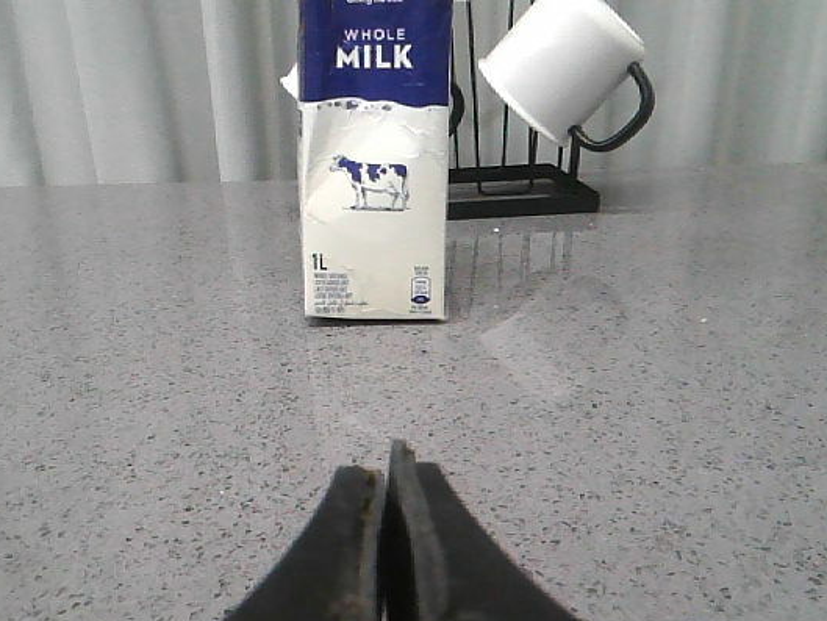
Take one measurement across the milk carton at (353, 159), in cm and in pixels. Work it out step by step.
True span ≈ 7.3 cm
Endpoints: (297, 158), (447, 161)
Span in the image = √((447 − 297)² + (161 − 158)²) = 150 px
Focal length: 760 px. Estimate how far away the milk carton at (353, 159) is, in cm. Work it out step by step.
Depth = focal length × true span ÷ span in the image = 760 × 7.3 ÷ 150 = 37.0 cm
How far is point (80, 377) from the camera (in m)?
0.36
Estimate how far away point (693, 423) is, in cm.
30.5
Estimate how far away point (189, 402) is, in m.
0.33
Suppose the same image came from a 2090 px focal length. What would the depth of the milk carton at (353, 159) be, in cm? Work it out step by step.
Depth = focal length × true span ÷ span in the image = 2090 × 7.3 ÷ 150 = 101.7 cm
